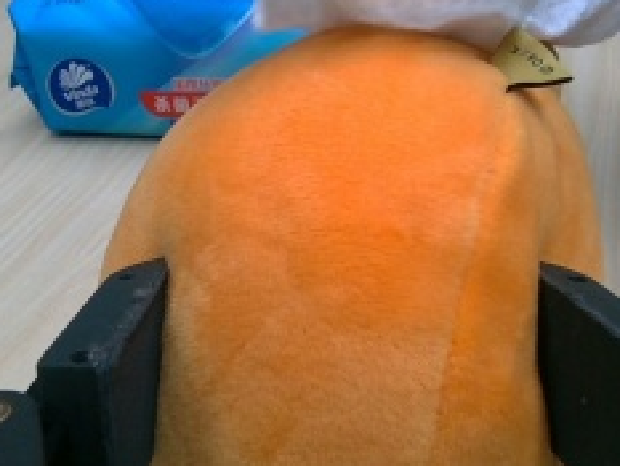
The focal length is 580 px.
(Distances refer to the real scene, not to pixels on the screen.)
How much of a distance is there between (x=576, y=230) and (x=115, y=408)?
0.284ft

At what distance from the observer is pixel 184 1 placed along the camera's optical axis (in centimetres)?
26.5

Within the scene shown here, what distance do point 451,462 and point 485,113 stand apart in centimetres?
5.1

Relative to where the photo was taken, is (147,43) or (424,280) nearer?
(424,280)

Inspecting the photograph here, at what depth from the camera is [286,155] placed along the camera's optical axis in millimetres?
85

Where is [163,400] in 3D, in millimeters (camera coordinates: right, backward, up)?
(-21, -81, -24)

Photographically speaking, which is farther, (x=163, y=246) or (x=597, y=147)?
(x=597, y=147)

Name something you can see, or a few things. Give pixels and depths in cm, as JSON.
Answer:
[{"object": "small yellow tag", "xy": [530, 62], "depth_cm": 12.0}, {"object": "plush toy", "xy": [355, 302], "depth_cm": 7.6}]

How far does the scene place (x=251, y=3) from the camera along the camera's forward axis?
0.262 m

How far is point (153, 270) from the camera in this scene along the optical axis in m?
0.088

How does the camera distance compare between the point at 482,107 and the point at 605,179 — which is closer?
the point at 482,107

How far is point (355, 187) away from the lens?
3.19 inches

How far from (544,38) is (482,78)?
0.88 inches

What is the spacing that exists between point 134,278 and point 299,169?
0.030 metres

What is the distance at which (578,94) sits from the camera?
321 millimetres

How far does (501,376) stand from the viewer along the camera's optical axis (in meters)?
0.077

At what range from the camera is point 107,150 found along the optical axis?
0.983ft

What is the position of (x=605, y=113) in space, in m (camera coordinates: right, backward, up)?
(0.153, -0.307, 0.062)
